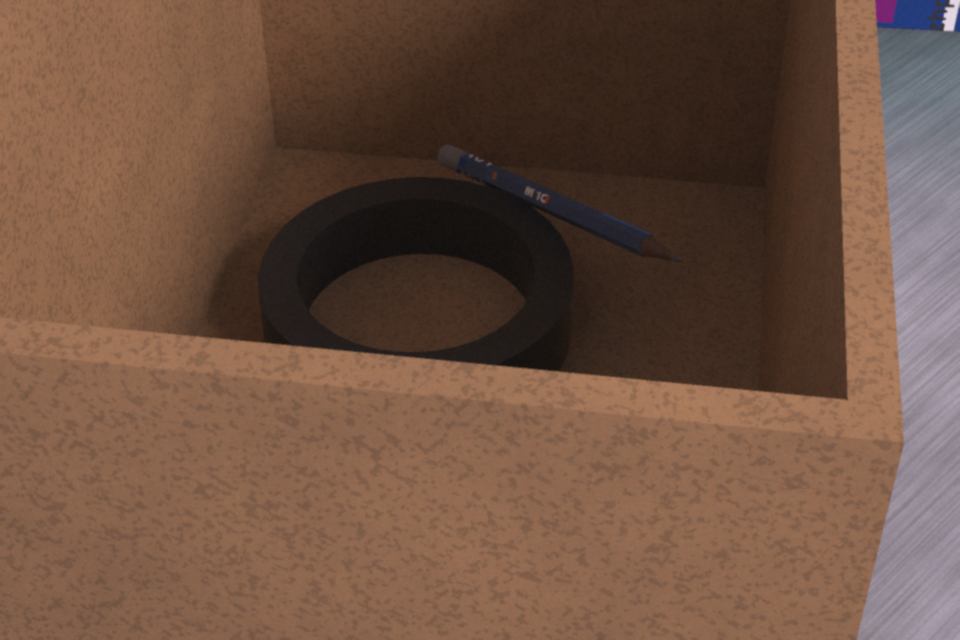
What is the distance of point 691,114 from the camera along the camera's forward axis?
569 mm

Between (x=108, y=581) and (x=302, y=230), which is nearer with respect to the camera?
(x=108, y=581)

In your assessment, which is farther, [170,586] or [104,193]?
[104,193]

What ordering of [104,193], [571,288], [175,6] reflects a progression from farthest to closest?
[571,288]
[175,6]
[104,193]

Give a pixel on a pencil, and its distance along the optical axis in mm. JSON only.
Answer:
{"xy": [555, 204], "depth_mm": 528}

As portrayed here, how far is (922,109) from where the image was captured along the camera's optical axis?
62.7 cm

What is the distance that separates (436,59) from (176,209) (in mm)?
124

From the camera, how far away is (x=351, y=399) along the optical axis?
0.27 metres

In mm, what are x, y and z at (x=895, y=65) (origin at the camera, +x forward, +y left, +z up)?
(651, -168, 103)

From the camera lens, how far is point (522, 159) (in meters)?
0.59

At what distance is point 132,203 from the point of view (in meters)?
0.45

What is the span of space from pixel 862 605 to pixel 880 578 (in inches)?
6.90

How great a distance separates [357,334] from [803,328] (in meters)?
0.20

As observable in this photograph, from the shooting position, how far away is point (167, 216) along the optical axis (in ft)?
1.59

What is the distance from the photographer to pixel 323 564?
30.1 cm

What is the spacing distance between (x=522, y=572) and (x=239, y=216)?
298mm

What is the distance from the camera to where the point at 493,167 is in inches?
21.64

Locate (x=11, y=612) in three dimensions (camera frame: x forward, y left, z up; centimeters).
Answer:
(32.6, 9.5, -5.9)
